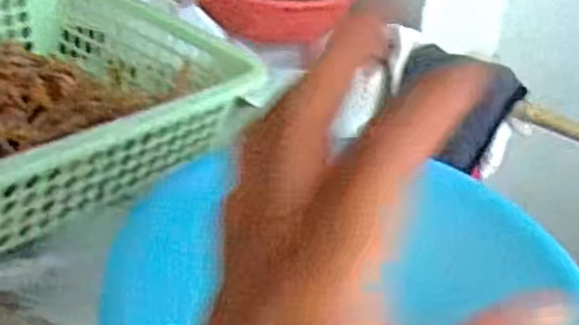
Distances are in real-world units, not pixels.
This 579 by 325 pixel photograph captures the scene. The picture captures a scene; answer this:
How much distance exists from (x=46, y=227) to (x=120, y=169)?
5.5cm

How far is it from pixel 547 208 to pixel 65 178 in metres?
0.442

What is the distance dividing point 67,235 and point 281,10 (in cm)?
28.4

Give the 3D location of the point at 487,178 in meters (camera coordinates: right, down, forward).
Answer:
(0.189, 0.015, 0.689)

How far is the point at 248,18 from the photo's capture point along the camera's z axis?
2.052 ft

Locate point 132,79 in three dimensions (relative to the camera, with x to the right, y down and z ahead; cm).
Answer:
(-12.5, -6.7, 59.7)

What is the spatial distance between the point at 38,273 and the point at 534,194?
0.444 m

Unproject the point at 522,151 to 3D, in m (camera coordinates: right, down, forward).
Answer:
(0.217, -0.011, 0.671)

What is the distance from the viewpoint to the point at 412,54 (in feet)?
2.261

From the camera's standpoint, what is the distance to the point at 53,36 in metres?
0.627

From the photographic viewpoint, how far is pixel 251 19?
0.626m

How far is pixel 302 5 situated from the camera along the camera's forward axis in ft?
2.114

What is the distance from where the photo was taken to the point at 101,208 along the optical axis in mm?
468

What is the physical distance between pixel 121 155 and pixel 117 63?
0.568 ft

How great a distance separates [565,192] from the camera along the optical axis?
2.168 ft

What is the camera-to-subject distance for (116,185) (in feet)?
1.544

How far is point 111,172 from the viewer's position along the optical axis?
458mm

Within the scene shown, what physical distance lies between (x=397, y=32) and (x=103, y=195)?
33.1 cm
